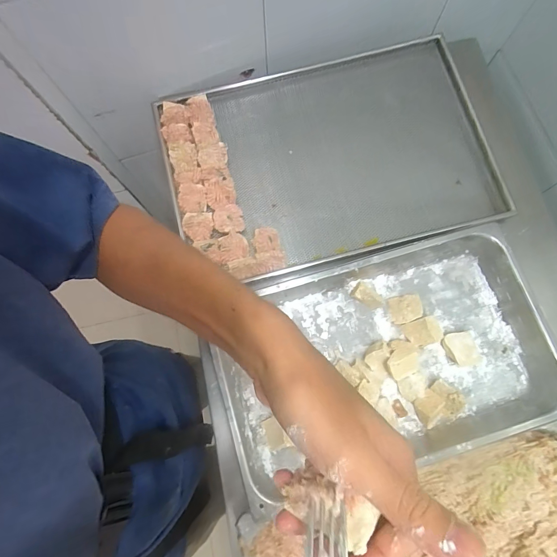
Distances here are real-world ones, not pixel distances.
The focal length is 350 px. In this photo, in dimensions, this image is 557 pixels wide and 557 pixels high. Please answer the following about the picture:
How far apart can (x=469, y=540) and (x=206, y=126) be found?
2.336 ft

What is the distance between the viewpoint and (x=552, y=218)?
1048mm

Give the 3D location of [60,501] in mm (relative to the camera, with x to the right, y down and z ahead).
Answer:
(-158, 161, 252)

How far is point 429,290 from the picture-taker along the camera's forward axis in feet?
2.062

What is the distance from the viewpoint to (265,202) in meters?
0.683

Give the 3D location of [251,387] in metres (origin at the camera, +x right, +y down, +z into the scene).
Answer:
(-0.046, 0.183, 0.586)

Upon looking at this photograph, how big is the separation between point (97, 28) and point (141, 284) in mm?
555

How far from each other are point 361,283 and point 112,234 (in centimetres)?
42.5

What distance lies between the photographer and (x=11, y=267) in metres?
0.246

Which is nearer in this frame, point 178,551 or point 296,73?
point 178,551

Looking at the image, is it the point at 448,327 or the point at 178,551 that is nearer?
the point at 178,551

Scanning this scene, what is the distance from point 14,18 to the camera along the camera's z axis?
53.1 cm

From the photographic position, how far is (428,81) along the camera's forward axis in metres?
0.706

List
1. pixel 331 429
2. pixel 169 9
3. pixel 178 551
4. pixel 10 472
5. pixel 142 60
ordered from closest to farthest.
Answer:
pixel 331 429
pixel 10 472
pixel 178 551
pixel 169 9
pixel 142 60

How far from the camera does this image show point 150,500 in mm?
384

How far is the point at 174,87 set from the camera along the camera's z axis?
29.57 inches

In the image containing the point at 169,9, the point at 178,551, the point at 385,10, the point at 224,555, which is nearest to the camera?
the point at 178,551

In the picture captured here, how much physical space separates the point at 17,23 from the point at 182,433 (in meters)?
0.662

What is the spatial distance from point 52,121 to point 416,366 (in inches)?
28.99

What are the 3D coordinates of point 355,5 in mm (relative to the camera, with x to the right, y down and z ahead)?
(161, -572, 731)

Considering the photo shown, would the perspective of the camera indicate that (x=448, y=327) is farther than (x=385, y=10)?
No

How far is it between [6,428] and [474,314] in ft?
2.255

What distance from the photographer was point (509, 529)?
1.608 ft
